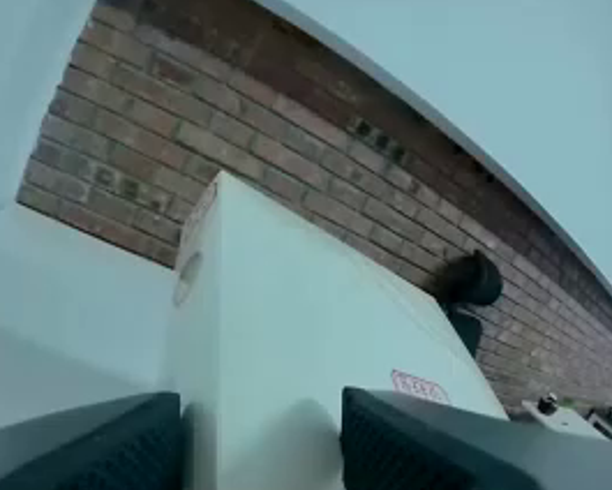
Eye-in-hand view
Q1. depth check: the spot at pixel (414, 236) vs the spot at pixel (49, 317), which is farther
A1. The spot at pixel (414, 236)

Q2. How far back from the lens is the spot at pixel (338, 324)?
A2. 13.6 centimetres

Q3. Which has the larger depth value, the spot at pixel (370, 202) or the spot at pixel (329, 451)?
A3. The spot at pixel (370, 202)

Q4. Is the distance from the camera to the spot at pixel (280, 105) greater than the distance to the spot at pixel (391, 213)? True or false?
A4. False

